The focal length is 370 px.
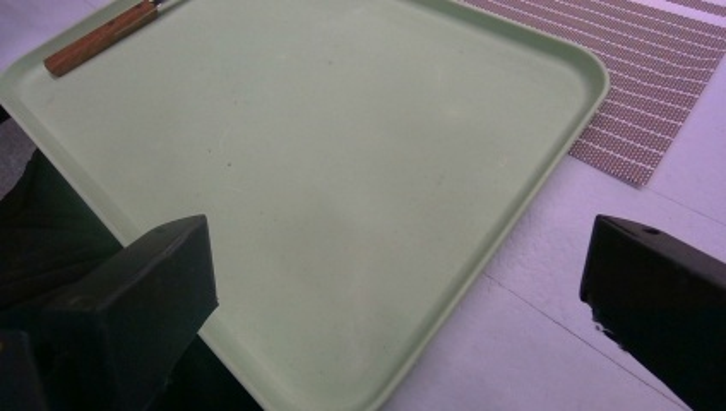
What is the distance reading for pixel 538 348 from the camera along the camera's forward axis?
164 mm

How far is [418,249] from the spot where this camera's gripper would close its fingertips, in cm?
8.2

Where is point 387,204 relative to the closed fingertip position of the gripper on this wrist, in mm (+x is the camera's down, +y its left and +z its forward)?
(-7, -5, 93)

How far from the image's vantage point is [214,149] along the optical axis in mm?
241

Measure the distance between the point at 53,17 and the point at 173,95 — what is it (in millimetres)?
195

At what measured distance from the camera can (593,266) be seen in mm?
87

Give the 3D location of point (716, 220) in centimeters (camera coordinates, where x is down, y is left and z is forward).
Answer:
(0.7, -17.5, 18.3)

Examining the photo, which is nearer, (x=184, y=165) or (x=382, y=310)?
(x=382, y=310)

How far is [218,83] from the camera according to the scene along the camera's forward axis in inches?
10.71

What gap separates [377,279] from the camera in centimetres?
18.5

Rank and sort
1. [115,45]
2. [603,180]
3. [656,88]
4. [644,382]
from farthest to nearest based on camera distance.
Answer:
1. [115,45]
2. [656,88]
3. [603,180]
4. [644,382]

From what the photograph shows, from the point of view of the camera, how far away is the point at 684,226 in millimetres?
183

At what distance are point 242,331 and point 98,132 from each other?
189 mm

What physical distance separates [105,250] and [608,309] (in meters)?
0.246

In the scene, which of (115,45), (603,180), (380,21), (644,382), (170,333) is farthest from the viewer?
(115,45)

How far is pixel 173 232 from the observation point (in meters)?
0.079

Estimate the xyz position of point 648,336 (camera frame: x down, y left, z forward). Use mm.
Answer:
(26, -57, 73)

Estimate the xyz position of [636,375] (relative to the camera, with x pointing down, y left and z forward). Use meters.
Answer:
(0.071, -0.114, 0.154)

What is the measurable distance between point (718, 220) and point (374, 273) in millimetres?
172

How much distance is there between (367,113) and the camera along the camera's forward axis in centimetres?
24.0

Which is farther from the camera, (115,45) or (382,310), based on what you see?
(115,45)

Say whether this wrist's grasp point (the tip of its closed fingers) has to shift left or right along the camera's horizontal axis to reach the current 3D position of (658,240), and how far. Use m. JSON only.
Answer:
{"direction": "right", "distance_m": 0.051}

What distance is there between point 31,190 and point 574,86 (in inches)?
17.85

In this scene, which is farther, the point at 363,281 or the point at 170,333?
the point at 363,281

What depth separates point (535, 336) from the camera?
0.166m

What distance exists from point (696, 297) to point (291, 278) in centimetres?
15.9

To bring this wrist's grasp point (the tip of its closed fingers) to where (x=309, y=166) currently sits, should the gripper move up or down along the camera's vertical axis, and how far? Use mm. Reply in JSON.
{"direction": "up", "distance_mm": 29}
